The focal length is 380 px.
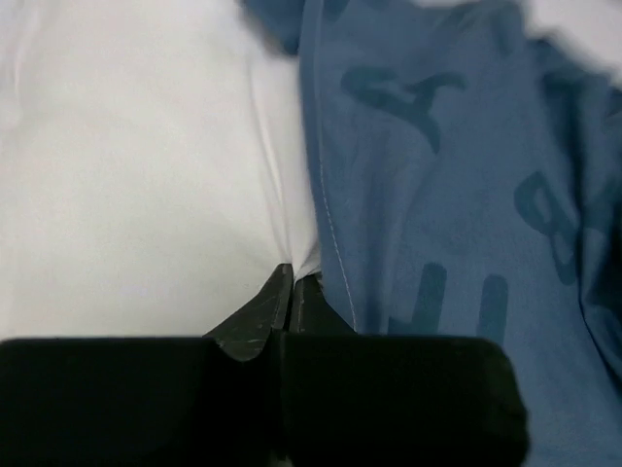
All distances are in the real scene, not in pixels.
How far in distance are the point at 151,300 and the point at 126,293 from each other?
1.1cm

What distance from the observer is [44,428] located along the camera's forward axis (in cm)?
3.0

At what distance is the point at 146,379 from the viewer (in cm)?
3.2

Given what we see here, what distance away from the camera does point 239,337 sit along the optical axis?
0.082 meters

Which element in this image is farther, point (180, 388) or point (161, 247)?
point (161, 247)

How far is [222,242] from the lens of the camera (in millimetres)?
167

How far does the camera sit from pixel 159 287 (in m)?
0.164

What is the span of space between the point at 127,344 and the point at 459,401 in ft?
0.095

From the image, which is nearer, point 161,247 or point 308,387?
point 308,387

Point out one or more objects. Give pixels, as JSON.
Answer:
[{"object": "white pillow", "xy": [136, 175]}]

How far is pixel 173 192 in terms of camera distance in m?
0.172

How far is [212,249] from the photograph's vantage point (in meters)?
0.166

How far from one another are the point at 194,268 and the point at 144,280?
0.022 metres

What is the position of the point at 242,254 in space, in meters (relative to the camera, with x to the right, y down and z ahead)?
(-0.030, 0.007, 0.165)

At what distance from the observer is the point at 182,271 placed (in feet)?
0.542

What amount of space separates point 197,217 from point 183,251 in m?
0.016

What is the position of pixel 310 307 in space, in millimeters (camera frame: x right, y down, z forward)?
(0, 19, 102)

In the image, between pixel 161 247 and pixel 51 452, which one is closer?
pixel 51 452
